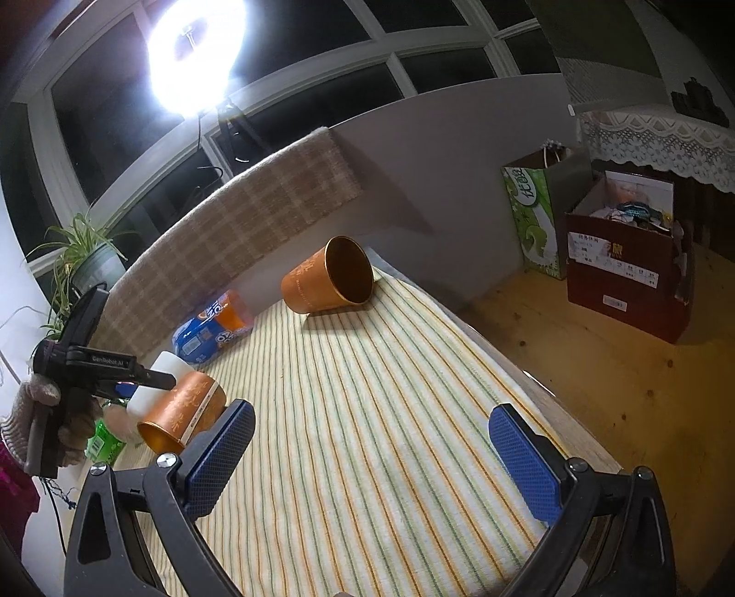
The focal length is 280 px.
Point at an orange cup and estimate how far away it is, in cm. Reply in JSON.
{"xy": [330, 278], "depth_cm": 25.4}
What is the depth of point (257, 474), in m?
0.177
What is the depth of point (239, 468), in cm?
18.8
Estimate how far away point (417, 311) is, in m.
0.241
